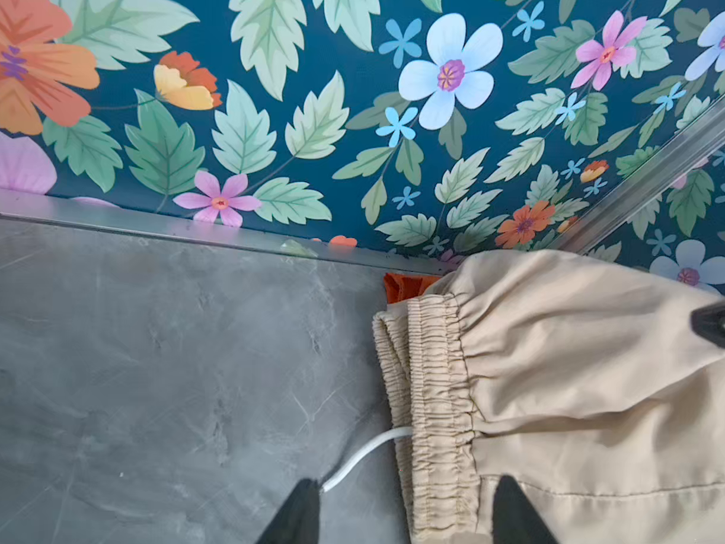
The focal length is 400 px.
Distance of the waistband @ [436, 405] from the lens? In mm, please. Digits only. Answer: 260
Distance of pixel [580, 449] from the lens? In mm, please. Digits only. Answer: 231
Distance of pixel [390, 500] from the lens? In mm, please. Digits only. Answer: 275
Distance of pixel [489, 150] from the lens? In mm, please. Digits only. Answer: 390
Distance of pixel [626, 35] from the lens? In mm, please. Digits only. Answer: 323
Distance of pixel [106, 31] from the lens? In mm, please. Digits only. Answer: 238
